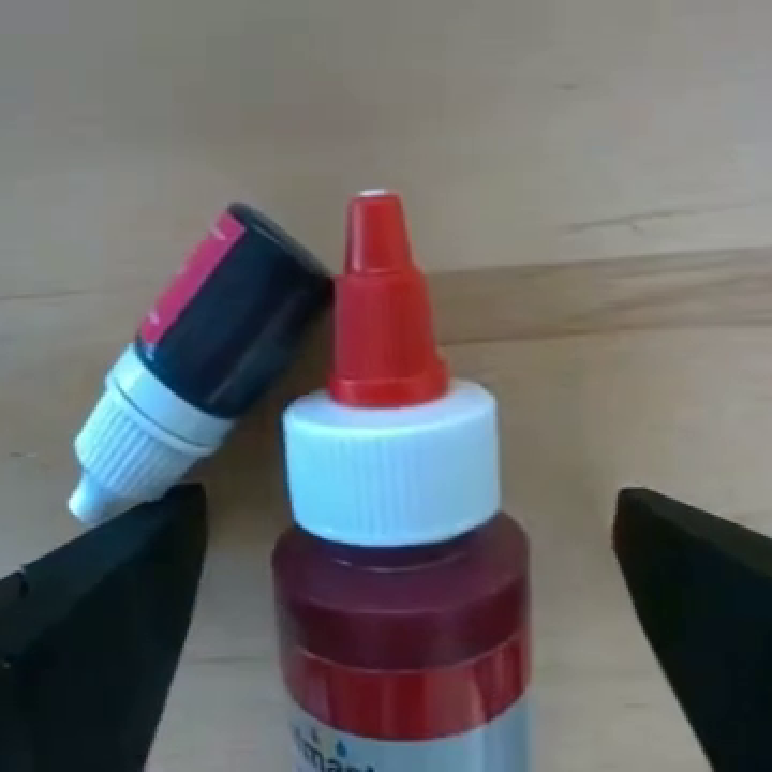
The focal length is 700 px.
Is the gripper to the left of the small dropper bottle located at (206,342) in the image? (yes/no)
No.

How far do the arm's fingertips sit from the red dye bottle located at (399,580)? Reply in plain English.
The separation between the fingertips and the red dye bottle located at (399,580) measures 27 mm.

